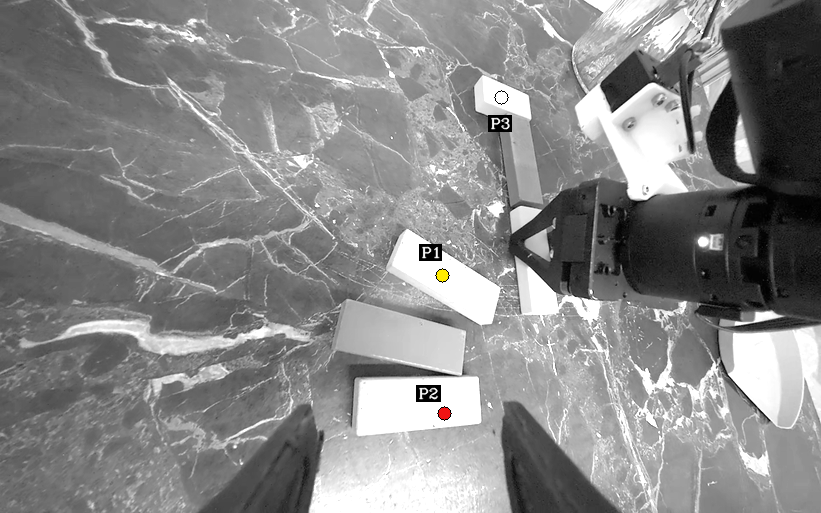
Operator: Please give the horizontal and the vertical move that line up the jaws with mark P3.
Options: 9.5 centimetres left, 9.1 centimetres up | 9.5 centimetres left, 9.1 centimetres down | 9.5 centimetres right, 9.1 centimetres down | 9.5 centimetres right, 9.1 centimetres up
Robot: 9.5 centimetres right, 9.1 centimetres up
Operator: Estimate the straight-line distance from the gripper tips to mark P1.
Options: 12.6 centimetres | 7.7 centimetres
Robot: 12.6 centimetres
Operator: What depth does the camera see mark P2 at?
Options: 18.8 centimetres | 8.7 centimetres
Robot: 18.8 centimetres
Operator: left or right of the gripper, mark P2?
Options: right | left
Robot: right
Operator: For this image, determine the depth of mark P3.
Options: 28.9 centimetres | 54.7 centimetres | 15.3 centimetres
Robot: 28.9 centimetres
